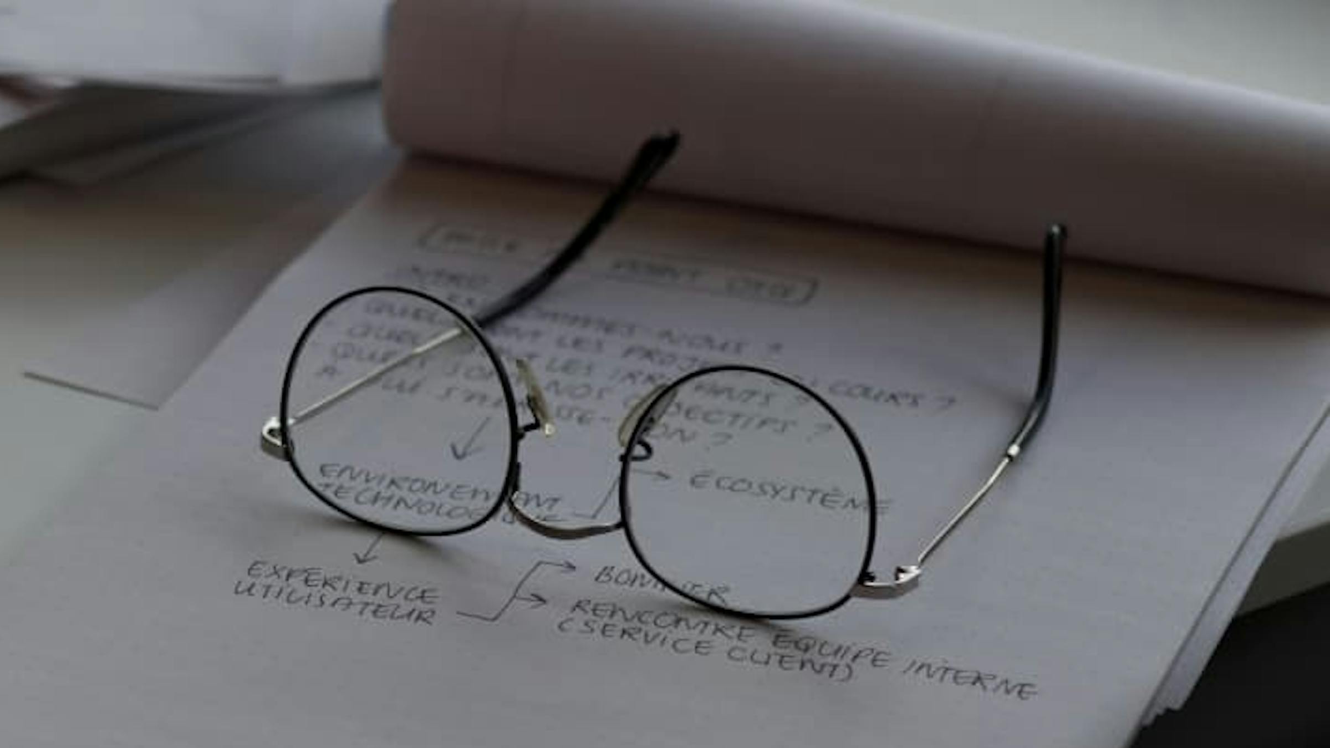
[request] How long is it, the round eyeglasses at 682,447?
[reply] About 14.4cm
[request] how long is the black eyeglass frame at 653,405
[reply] About 16.1cm
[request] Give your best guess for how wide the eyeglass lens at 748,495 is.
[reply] About 5.4cm
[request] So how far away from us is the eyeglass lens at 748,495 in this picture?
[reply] About 71.1cm
